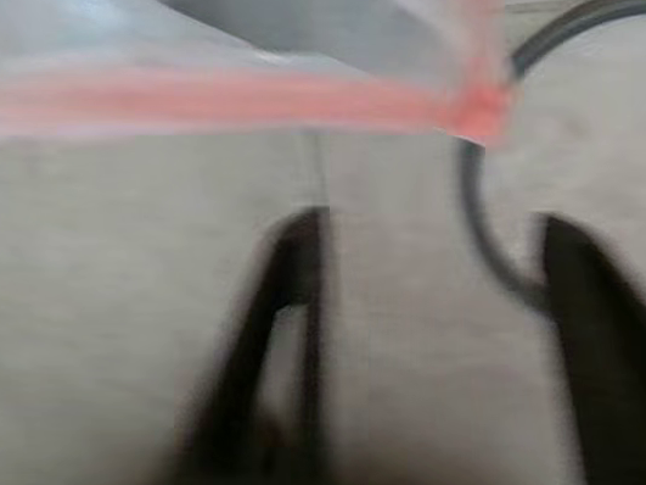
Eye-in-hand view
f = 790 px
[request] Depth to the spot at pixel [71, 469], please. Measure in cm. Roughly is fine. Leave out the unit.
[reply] 74
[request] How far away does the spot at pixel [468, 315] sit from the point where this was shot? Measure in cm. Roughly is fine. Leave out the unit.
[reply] 62
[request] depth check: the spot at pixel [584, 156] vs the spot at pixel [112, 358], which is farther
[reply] spot at pixel [112, 358]
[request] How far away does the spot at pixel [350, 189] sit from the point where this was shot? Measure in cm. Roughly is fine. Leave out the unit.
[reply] 59
